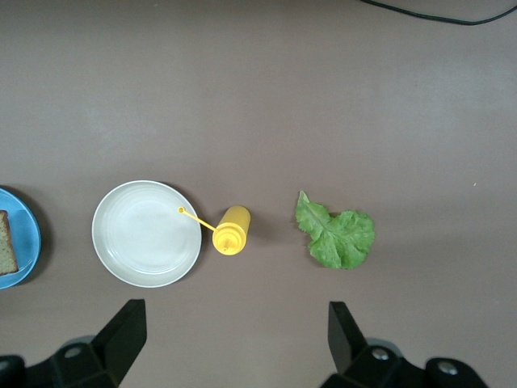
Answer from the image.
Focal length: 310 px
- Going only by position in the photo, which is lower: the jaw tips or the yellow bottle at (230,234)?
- The jaw tips.
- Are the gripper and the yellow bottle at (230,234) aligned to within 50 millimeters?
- Yes.
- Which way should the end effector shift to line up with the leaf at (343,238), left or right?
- Right.
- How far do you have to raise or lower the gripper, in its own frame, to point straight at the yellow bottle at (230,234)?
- 0.024 meters down.
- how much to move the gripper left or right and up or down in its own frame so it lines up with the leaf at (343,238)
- 0.165 meters right, then 0.064 meters down.
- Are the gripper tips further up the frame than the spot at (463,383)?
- Yes.
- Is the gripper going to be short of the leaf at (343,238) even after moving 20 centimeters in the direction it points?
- Yes.
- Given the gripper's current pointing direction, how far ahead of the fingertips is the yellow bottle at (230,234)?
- 0.263 meters.
